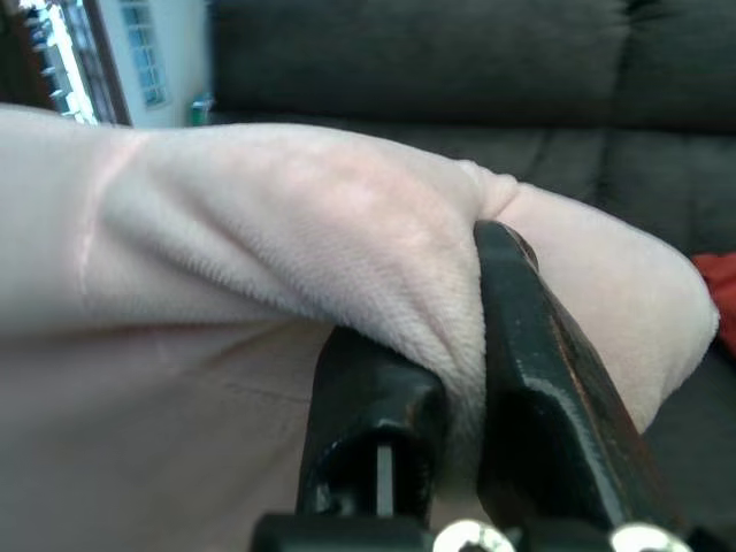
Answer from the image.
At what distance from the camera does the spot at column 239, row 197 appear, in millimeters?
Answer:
67 millimeters
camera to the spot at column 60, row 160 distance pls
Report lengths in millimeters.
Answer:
90 millimeters
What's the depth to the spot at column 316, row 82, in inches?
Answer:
30.9 inches
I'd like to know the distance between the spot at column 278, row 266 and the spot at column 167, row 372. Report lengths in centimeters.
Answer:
4.1 centimeters
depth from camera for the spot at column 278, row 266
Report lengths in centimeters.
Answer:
6.2 centimeters
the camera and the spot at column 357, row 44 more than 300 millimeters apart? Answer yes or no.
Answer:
Yes
